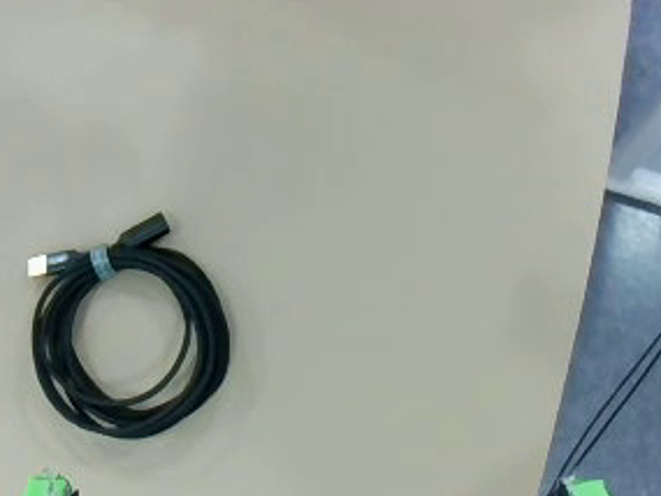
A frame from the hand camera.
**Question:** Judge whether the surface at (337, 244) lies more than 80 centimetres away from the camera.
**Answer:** nope

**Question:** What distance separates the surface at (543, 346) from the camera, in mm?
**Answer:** Close to 529 millimetres.

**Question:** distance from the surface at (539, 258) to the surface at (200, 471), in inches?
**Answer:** Straight line: 10.1 inches.

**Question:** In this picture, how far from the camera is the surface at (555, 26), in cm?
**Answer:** The camera is 59.4 centimetres from the surface at (555, 26).

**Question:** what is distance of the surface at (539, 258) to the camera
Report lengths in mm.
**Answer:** Close to 546 millimetres.

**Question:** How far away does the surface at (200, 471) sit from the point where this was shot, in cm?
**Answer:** It's about 50.4 centimetres away.

